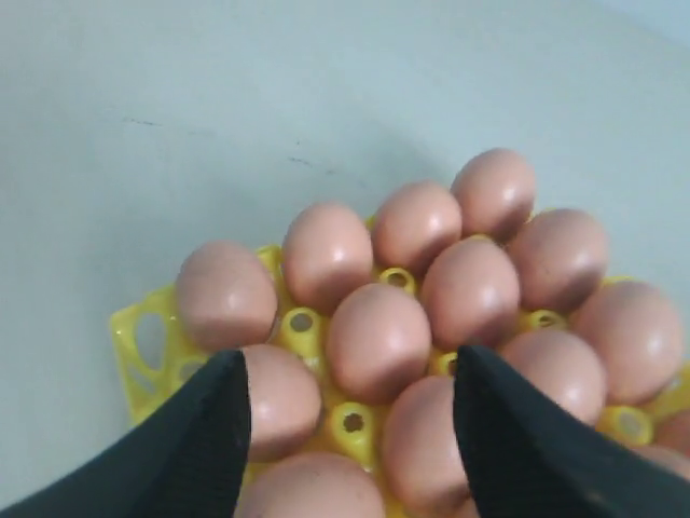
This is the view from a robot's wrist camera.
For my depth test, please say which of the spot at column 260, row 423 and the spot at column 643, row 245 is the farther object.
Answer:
spot at column 643, row 245
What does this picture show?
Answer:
It shows a gripper's two dark fingers over a yellow tray of brown eggs on a pale surface.
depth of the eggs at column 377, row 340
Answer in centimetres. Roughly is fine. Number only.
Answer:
20
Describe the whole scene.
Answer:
A yellow tray filled with pinkish-brown eggs sits on a pale, plain surface with a few small dark marks. The eggs are packed in rows and run out of view at the bottom and right. Two dark, blurry gripper fingers reach in from the bottom of the photo.
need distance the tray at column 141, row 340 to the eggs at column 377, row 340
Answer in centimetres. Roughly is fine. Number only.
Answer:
13
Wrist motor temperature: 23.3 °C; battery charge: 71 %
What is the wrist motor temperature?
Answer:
23.3 °C
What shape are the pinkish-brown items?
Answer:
Rounded ovals
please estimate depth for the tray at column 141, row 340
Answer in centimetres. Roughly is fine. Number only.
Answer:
26
